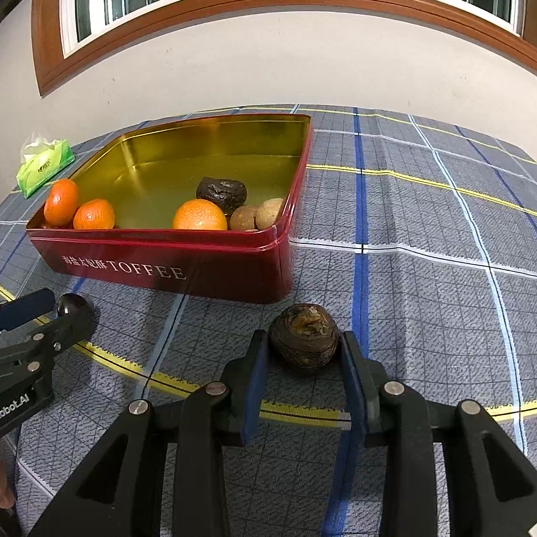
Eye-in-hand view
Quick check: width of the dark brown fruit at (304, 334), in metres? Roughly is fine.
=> 0.03 m.
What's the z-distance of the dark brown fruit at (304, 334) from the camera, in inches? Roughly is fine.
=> 4 in.
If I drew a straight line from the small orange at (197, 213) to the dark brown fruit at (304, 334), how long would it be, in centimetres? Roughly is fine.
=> 10 cm.
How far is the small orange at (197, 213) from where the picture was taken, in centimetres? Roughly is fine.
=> 15 cm.
